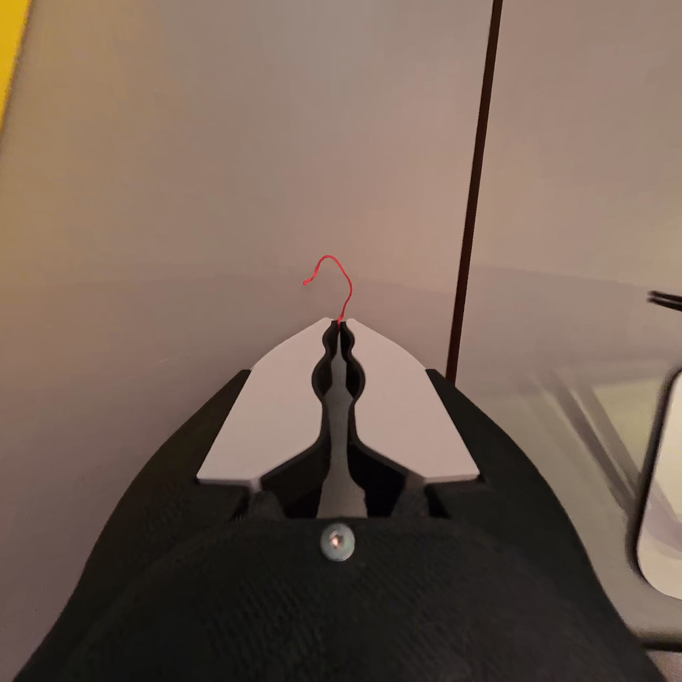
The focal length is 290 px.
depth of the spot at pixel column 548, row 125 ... 212 millimetres
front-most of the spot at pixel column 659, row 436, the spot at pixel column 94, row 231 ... the spot at pixel column 94, row 231
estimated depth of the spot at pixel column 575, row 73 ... 216 millimetres
